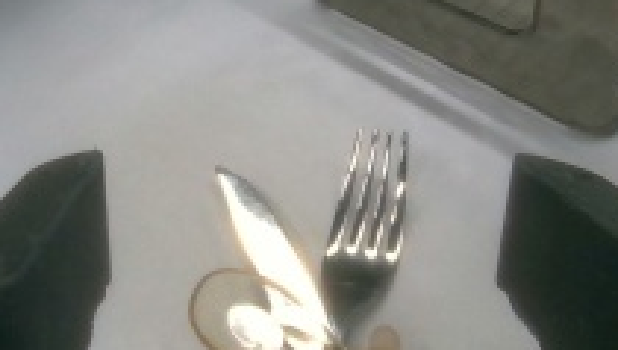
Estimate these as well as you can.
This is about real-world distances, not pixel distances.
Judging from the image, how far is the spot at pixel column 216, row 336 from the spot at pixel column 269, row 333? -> 1.7 centimetres.
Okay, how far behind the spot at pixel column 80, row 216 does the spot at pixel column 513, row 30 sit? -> 14.8 centimetres.
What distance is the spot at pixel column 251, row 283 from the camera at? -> 21.5 centimetres.
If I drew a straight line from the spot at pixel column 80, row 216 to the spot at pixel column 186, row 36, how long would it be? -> 23.5 centimetres.
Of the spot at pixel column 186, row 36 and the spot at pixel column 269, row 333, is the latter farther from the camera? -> No.
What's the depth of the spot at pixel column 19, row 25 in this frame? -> 32.9 centimetres.
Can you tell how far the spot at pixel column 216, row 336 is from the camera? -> 20.3 centimetres.
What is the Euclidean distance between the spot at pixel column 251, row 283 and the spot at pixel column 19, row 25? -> 21.4 centimetres.
